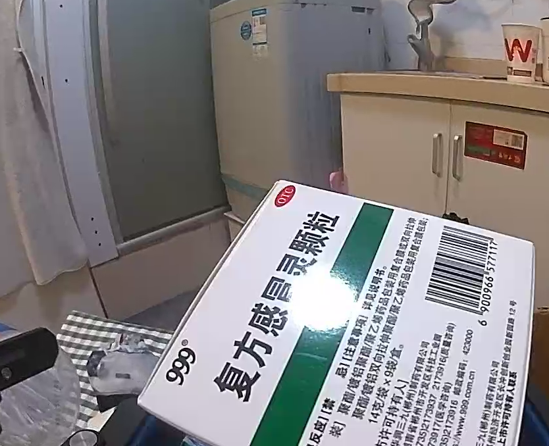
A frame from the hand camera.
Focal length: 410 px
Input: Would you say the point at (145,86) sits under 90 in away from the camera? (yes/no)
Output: yes
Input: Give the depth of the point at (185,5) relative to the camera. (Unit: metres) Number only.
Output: 1.326
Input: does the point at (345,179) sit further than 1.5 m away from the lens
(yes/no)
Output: no
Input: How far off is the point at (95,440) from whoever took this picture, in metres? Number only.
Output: 0.074
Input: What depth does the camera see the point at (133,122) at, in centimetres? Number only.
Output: 134.6
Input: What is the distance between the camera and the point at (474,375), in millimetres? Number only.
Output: 73
